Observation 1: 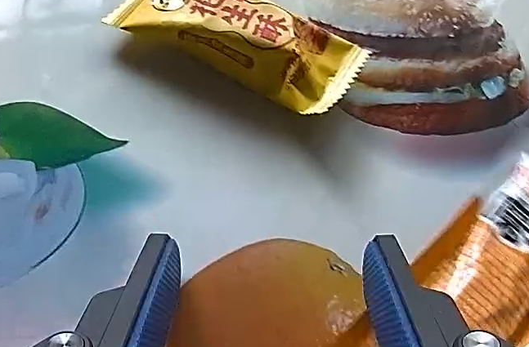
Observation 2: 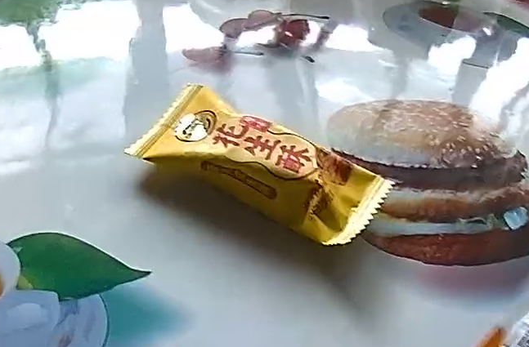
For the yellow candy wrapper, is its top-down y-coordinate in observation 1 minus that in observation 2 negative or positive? negative
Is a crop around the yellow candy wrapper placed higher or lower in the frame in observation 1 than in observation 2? higher
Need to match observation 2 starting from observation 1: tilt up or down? up
